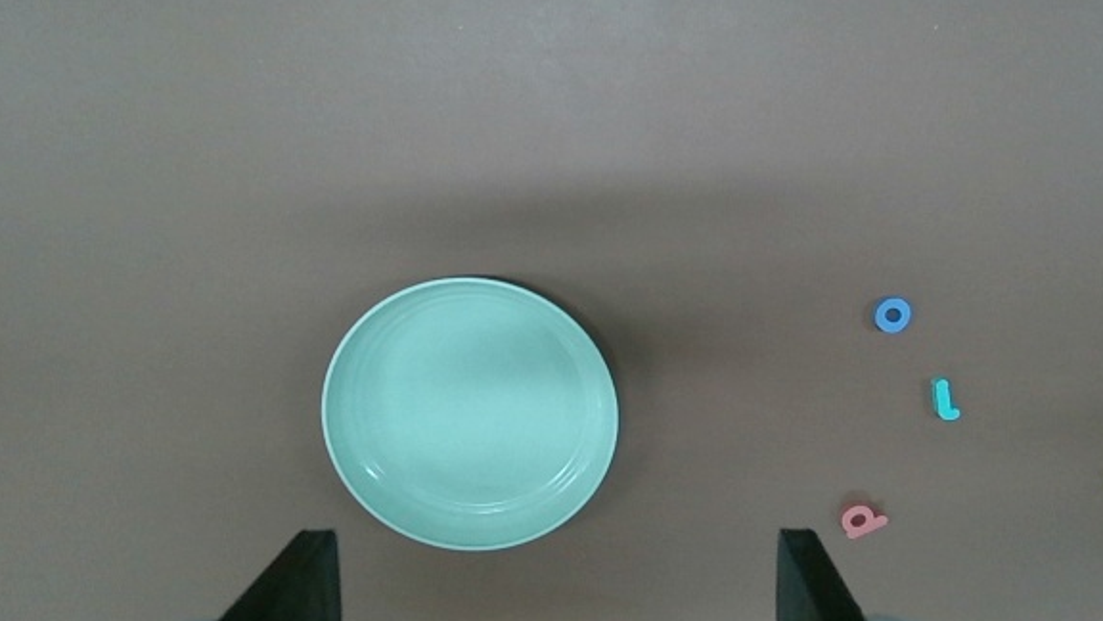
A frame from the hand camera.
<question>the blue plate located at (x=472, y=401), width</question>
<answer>~7.8 in.</answer>
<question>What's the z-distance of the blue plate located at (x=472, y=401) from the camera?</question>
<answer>~20.2 in.</answer>
